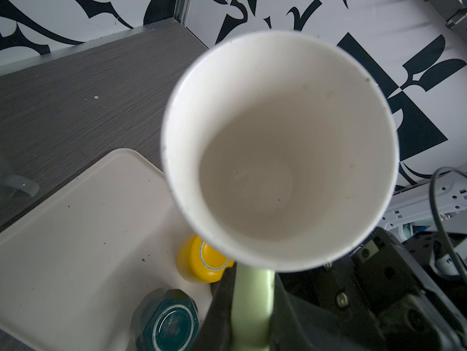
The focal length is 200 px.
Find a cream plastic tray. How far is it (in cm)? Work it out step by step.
Location: (58, 280)
Opposite edges: (38, 205), (129, 331)
Apparent size = √((129 - 38)² + (331 - 205)²) = 155 px
True size ≈ 22.6 cm
Distance from the camera = focal length × true size / apparent size = 200 × 22.6 / 155 = 29.2 cm
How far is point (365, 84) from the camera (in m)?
0.070
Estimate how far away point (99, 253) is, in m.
0.315
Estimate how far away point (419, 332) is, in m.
0.089
